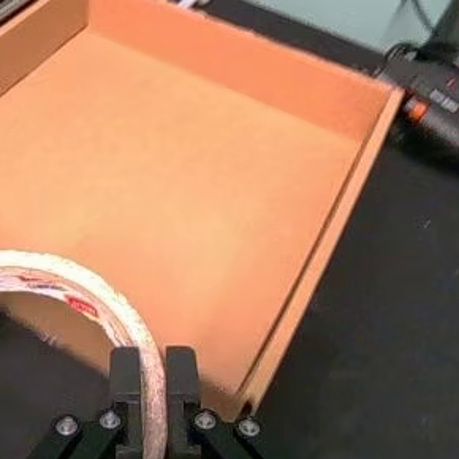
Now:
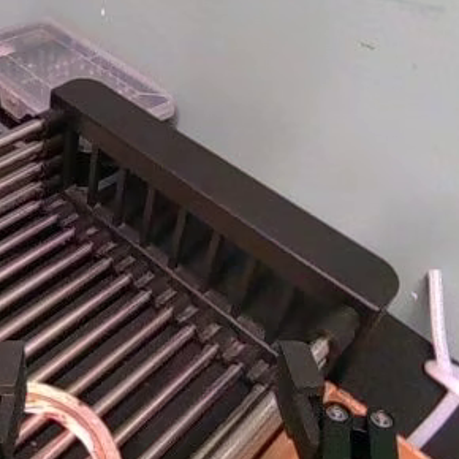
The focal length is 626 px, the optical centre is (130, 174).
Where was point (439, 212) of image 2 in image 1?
out of view
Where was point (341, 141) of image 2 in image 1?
out of view
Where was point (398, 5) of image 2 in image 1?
out of view
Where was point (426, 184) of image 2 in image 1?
out of view
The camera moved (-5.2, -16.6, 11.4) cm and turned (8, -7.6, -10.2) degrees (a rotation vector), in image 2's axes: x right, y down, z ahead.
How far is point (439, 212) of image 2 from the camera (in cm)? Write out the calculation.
Same point in image 1: out of view, so can't triangulate
Estimated depth ≈ 33.7 cm
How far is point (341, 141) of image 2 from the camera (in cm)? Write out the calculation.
Same point in image 1: out of view, so can't triangulate
Estimated depth ≈ 36.6 cm
